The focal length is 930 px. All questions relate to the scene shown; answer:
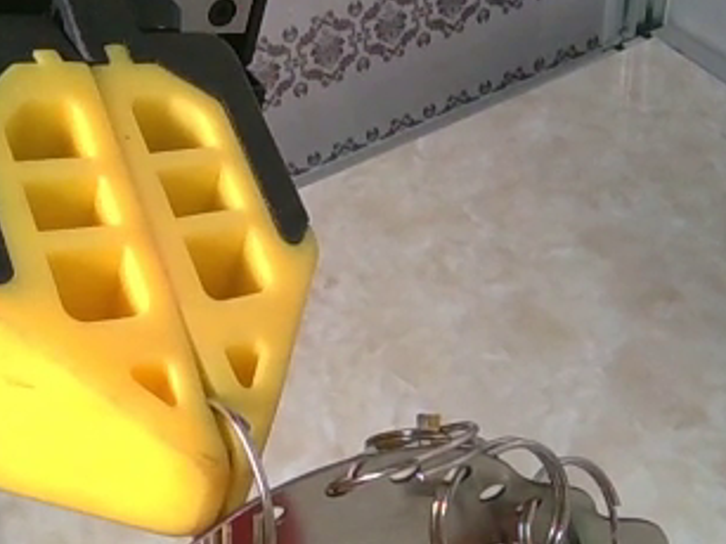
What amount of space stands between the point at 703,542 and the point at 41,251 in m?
0.509

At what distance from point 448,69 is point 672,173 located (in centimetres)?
23.0

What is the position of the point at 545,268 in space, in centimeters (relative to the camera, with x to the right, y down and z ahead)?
(12.8, -0.3, 69.2)

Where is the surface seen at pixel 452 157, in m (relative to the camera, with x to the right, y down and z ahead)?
(0.072, -0.095, 0.785)

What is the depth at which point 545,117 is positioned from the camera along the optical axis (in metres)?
0.807

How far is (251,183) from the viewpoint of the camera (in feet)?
0.433

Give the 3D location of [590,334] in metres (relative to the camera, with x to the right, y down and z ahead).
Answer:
(0.148, 0.041, 0.647)

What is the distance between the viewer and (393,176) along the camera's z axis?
0.777 m

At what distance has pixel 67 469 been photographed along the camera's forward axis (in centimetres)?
11.2

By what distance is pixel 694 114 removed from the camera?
788mm

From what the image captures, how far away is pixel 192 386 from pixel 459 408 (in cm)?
51.9

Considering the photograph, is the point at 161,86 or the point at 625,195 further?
the point at 625,195

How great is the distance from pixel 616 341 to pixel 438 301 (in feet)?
0.396

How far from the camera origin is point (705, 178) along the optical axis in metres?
0.737

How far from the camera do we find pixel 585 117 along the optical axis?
0.801 meters

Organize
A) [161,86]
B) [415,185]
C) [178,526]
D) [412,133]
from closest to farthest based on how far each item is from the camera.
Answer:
[178,526] → [161,86] → [415,185] → [412,133]

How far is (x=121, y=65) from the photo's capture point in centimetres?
13.3

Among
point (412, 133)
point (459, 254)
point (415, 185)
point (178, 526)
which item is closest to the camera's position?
point (178, 526)

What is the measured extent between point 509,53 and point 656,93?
5.73 inches

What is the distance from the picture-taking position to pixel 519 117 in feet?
2.662

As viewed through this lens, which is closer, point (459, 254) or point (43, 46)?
point (43, 46)

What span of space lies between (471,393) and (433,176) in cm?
21.6

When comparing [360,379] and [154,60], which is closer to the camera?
[154,60]
